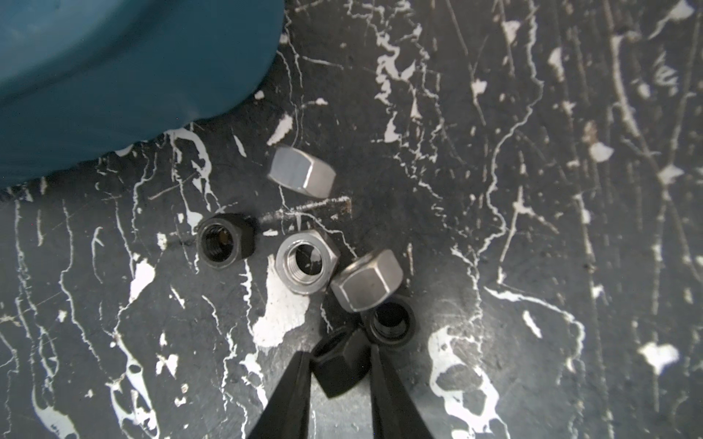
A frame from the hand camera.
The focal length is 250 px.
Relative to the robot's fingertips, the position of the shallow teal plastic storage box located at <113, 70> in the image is higher.
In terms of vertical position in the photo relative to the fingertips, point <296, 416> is further down.
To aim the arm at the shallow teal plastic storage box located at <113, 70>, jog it 55 mm to the left and 92 mm up.
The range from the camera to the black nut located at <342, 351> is 87 mm.
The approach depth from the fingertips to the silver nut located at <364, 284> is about 6 mm.
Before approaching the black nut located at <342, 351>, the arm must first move 0 mm to the left and 11 mm up.
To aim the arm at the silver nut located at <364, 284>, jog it 8 mm to the right and 31 mm up.
